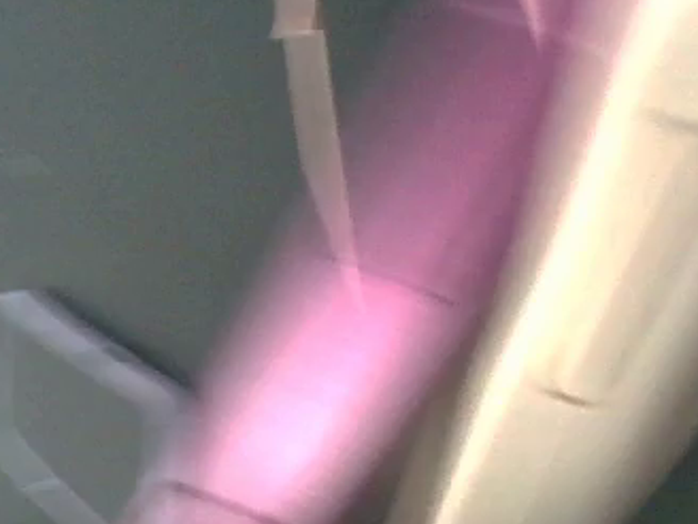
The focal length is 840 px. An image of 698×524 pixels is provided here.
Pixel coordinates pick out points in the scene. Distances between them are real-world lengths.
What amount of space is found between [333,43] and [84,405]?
191mm

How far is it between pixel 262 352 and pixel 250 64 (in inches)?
3.55

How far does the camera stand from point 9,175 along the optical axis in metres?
0.400

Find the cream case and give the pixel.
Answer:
(639, 252)

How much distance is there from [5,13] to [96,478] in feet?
0.679

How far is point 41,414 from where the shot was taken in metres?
0.376

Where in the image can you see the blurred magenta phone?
[298, 444]

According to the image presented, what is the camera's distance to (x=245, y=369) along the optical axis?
0.278m

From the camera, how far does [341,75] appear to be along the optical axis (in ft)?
0.794

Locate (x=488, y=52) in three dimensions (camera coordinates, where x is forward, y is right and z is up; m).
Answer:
(0.204, 0.034, 0.051)

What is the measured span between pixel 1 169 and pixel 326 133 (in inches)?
8.60

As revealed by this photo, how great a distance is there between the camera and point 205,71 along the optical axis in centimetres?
28.9

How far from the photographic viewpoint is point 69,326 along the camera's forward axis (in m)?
0.364

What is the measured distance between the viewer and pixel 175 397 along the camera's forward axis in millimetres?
309

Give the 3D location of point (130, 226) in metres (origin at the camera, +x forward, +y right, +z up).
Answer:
(0.327, -0.080, 0.012)

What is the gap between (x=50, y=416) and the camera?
37.0 cm

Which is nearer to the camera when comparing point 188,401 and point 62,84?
point 188,401

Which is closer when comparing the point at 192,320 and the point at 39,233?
the point at 192,320
